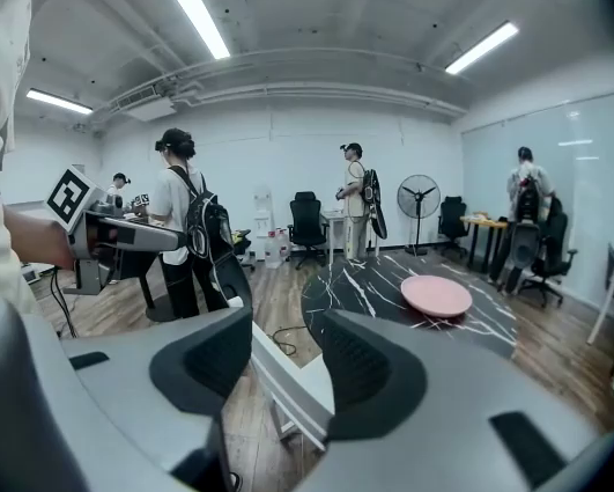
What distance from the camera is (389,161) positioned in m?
2.823

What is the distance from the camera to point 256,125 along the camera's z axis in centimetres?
250.7

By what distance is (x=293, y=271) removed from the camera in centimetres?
250.5

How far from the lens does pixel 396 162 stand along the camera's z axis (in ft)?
9.300

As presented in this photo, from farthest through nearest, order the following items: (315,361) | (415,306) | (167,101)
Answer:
(167,101), (315,361), (415,306)

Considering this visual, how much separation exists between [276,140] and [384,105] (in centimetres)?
212.5

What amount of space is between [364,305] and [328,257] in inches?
91.43

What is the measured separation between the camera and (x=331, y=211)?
9.492 ft

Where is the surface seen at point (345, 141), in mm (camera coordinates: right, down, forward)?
(688, -1760, 2694)

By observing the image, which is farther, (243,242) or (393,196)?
(393,196)

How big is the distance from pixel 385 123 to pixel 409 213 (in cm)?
169.7

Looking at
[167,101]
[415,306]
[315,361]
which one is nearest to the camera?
[415,306]

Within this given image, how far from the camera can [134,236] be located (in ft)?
0.475

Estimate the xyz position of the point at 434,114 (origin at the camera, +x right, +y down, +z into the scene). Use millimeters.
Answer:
(2667, -2553, 2607)

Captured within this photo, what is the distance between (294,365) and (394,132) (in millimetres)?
3696

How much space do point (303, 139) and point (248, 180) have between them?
1174mm

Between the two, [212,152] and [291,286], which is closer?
[291,286]

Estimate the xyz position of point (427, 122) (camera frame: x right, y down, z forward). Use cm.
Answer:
(244.6, -233.7, 265.1)

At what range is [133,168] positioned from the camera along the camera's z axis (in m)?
2.437

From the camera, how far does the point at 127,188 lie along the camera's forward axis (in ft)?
8.292

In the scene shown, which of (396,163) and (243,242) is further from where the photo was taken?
(396,163)

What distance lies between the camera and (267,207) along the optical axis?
9.100 feet

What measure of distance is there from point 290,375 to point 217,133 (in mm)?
3464
